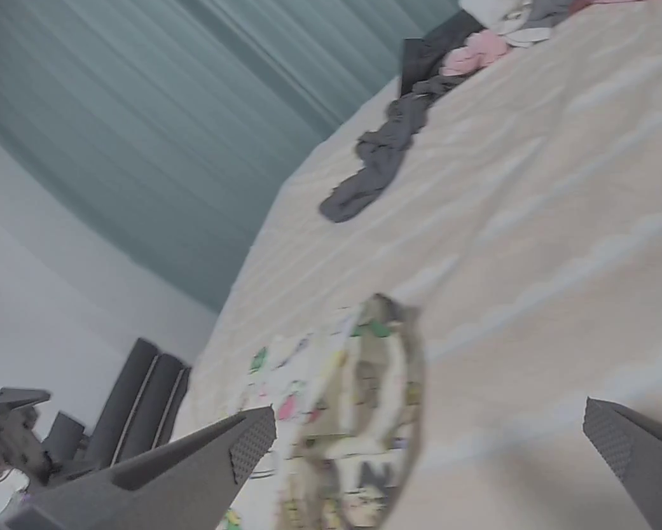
Prompt: Report the point-to-point distance between the surface at (296,306) and the surface at (569,35). Tell me briefly.
Response: approx 55.9 centimetres

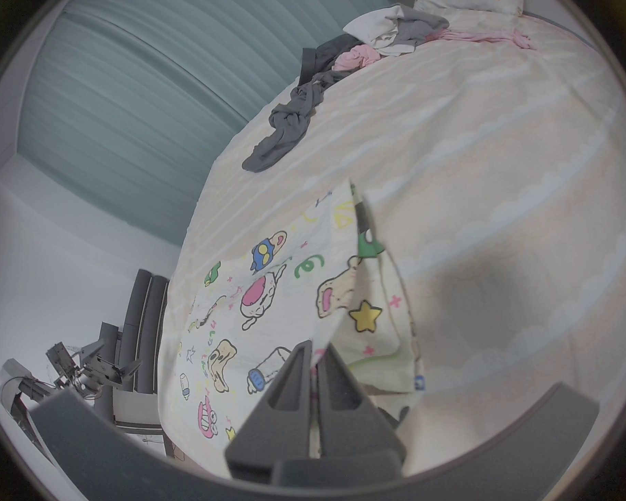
Prompt: Report the point-to-point distance between the surface at (290,344) and the surface at (217,379). Tell me briefly.
Response: approx 8.9 centimetres

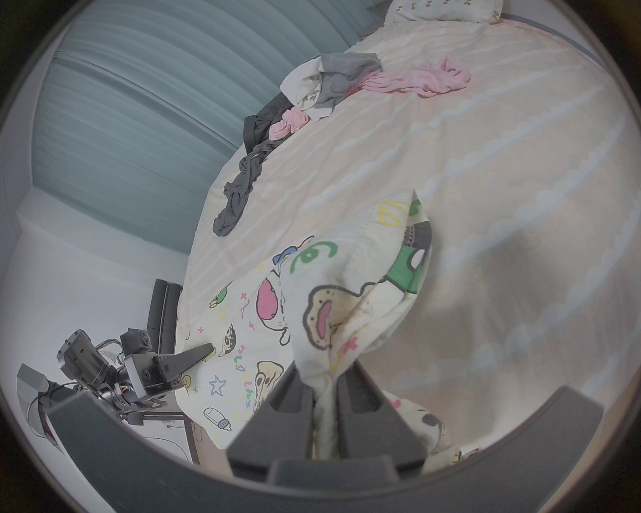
Prompt: Report the point-to-point distance between the surface at (234,231) and the surface at (183,248). Tell me briefly.
Response: approx 221.0 centimetres

